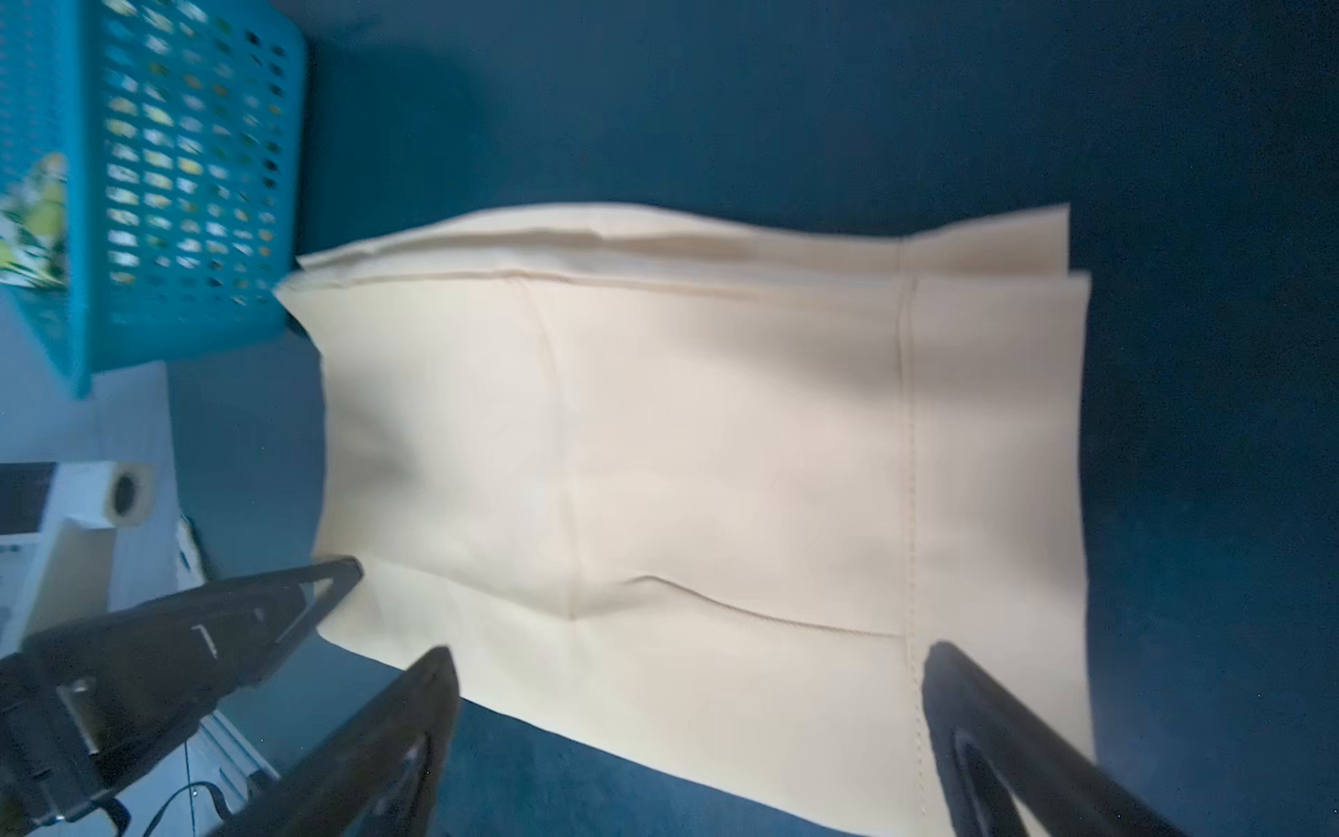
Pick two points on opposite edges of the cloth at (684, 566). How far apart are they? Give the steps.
Physical span ≈ 21.2 cm
Endpoints: (684, 215), (684, 777)
Span in the image = 777 - 215 = 562 px
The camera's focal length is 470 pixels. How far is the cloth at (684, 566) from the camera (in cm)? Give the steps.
Distance = focal length · physical span / span in the image = 470 · 21.2 / 562 = 17.7 cm
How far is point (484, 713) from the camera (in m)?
0.269
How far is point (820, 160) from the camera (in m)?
0.156
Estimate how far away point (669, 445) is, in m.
0.179
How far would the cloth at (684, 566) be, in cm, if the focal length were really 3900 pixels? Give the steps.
Distance = focal length · physical span / span in the image = 3900 · 21.2 / 562 = 147.1 cm
